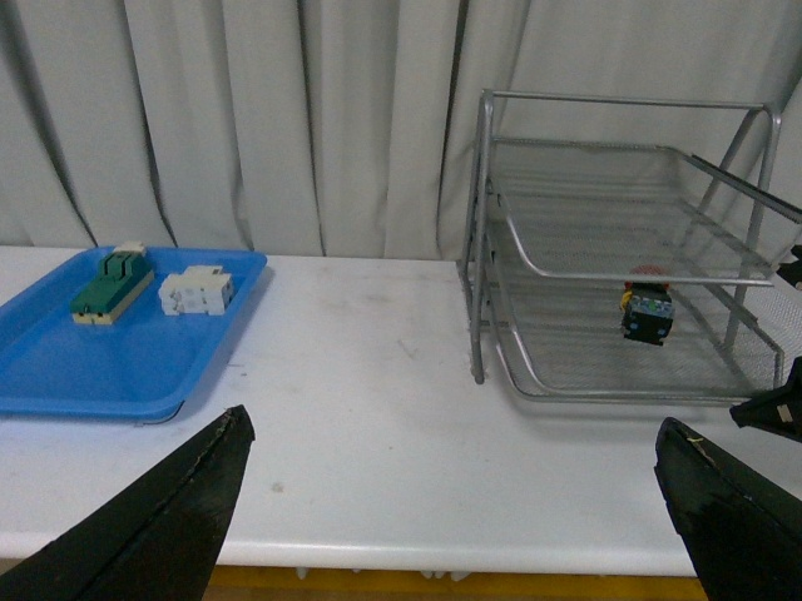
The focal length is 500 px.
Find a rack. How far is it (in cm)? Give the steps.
Pixel: (483, 226)
Edges: (465, 242), (770, 258)
Apparent size = √((770 - 465)² + (258 - 242)²) = 305 px
True size ≈ 34.0 cm
Depth = focal length · true size / apparent size = 500 · 34.0 / 305 = 55.7 cm
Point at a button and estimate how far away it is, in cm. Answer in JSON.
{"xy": [638, 319], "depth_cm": 41.8}
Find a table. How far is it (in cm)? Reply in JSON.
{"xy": [365, 415], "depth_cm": 47.2}
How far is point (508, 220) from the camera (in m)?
0.412
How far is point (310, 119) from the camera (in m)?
0.639
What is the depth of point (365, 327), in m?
0.601
